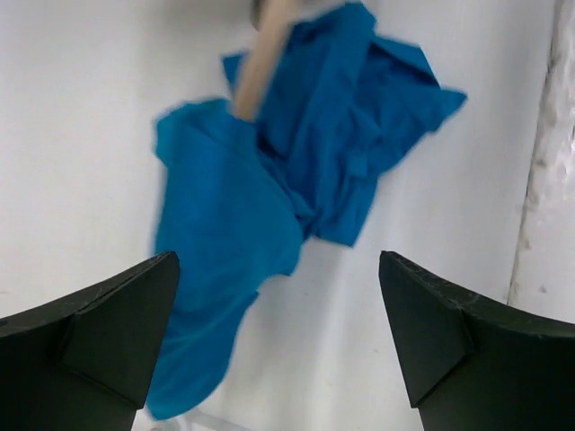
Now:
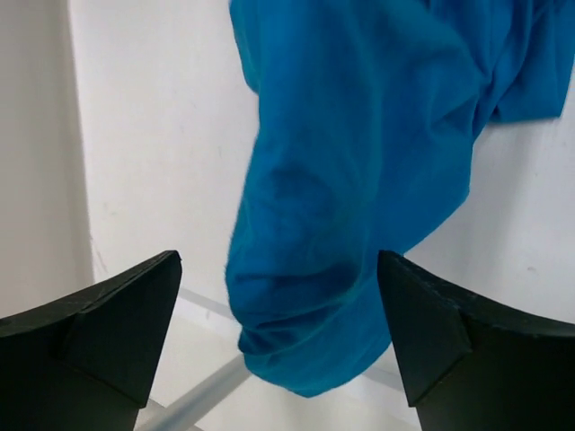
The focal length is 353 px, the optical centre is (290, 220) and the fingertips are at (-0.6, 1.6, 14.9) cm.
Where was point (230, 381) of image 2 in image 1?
out of view
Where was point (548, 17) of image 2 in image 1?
[356, 189]
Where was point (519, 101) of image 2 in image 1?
[333, 230]
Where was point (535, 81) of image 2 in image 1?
[343, 222]
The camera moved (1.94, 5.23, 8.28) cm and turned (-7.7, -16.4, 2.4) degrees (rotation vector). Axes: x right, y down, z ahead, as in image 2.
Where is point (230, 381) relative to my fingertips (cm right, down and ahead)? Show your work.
Match in image 1: out of view, so can't triangulate
Estimated depth: about 31.6 cm
Right of the camera = (x - centre x) * depth / focal length = (230 - 290) * 31.6 / 353 = -5.4 cm
Down from the camera = (y - centre y) * depth / focal length = (381 - 220) * 31.6 / 353 = 14.4 cm
From the fingertips = (right, down, depth) - fingertips = (-5.4, 14.4, 31.6) - (-0.6, 1.6, 14.9) = (-4.8, 12.8, 16.7) cm
Between the fingers? no
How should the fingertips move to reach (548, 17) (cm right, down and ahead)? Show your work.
Match in image 1: (356, 189)
Lens distortion: small
Without the rotation = (356, 189) rotated by (7.7, 16.4, -2.4) degrees = (470, 129)
Parallax in y = 129 - 17 = 112 px
Pixels from centre = 129 - 220 = -91 px
Depth = (focal length * move down - pixels from centre * move ahead) / parallax = (353 * 5.23 - (-91) * 8.28) / 112 = (1846.19 - (-753.48)) / 112 = 2599.67 / 112 = 23.2 cm
Right of the camera: about 17.2 cm
Down from the camera: about -13.5 cm
From the fingertips = (right, down, depth) - fingertips = (17.2, -13.5, 23.2) - (-0.6, 1.6, 14.9) = (17.8, -15.1, 8.3) cm
Between the fingers? no
